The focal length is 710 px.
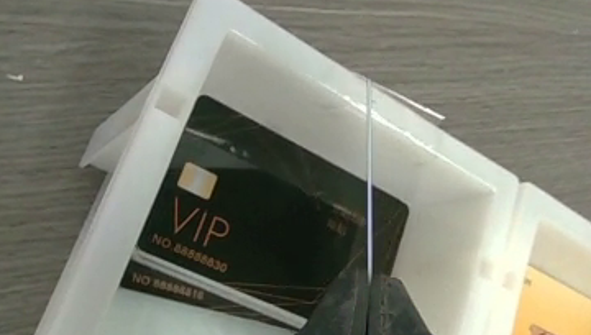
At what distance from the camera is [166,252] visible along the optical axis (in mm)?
217

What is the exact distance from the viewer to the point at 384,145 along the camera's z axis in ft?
0.741

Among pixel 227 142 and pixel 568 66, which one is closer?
pixel 227 142

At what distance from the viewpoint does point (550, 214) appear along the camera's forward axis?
0.237 meters

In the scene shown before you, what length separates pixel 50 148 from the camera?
0.244 meters

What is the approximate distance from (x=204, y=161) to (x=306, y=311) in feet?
0.196

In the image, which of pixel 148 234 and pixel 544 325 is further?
pixel 544 325

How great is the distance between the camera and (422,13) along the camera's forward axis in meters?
0.327

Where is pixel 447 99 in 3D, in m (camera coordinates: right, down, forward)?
(0.071, -0.032, 0.326)

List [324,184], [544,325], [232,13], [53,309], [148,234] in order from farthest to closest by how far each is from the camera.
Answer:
[544,325] > [324,184] > [148,234] > [232,13] > [53,309]

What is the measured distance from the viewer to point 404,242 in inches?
10.10

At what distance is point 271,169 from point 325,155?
0.066ft

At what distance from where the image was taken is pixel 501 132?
33.9cm

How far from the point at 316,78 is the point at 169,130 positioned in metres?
0.047

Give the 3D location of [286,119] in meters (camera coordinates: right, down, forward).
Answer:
(-0.002, -0.015, 0.229)

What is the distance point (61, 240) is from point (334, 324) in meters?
0.153

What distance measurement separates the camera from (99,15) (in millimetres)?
258

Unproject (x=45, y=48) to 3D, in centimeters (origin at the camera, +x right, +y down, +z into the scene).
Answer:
(-8.2, -3.9, 24.8)

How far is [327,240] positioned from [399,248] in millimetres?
31

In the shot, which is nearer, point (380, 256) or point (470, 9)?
point (380, 256)

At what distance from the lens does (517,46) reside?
1.156 ft

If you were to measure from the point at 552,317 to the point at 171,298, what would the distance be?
0.496ft

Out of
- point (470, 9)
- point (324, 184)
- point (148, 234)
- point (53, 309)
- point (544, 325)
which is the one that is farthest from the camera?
point (470, 9)
